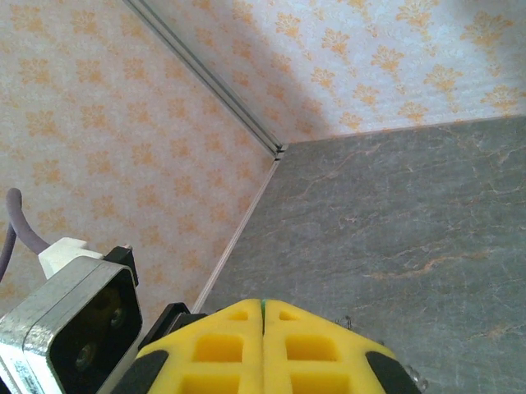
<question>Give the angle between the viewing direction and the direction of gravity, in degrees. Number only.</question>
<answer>57</answer>
